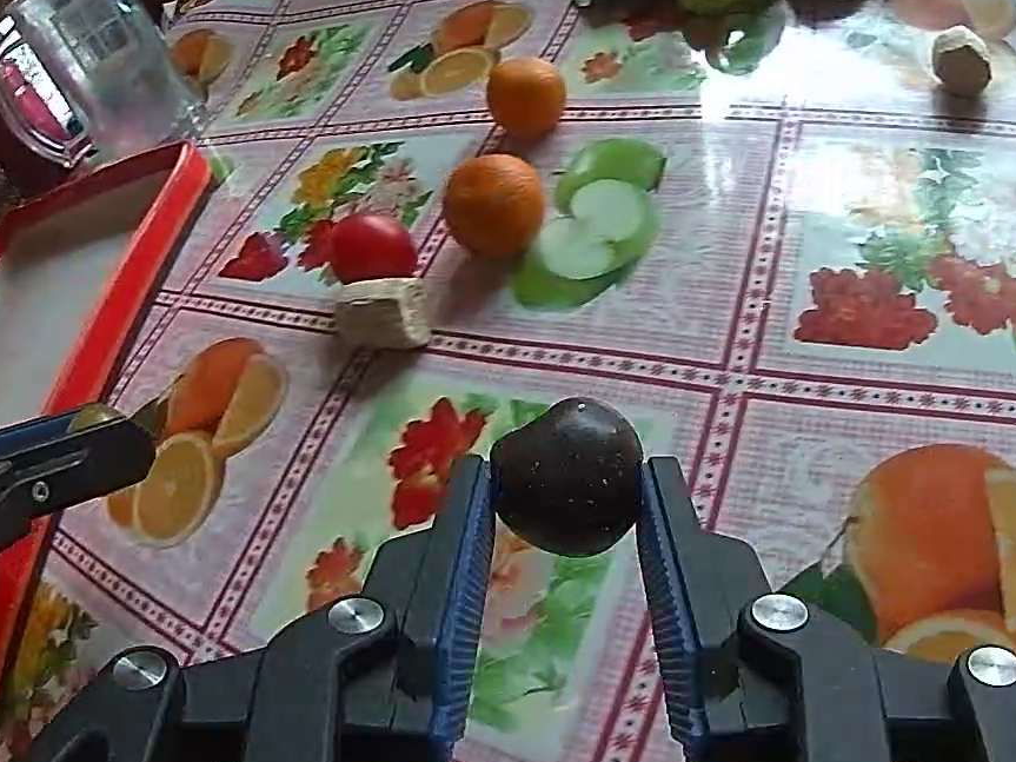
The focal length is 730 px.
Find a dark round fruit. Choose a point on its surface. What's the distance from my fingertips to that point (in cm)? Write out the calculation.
Where the fingertips would meet: pixel (565, 490), depth ≈ 12.9 cm
Dark round fruit: pixel (563, 476), depth ≈ 11.4 cm
Forward = object depth - fingertip depth = 11.4 - 12.9 = -1.5 cm
Right of the fingertips ≈ -0.1 cm
Down from the fingertips ≈ -0.7 cm
Total distance = √(forward² + right² + down²) = √((-1.5)² + (-0.1)² + (-0.7)²) = 1.7 cm
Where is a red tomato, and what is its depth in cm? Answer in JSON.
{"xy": [366, 242], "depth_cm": 24.5}
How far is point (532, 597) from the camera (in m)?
0.169
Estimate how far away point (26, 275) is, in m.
0.381
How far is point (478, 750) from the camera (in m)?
0.144
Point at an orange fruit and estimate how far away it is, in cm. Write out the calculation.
Position in the image: (491, 199)
Edges: (494, 154), (494, 257)
Size in the image = 257 - 154 = 103 px
Actual size ≈ 3.5 cm
Depth = focal length · actual size / size in the image = 730 · 3.5 / 103 = 24.8 cm
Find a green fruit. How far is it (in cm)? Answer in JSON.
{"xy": [635, 163], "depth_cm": 27.2}
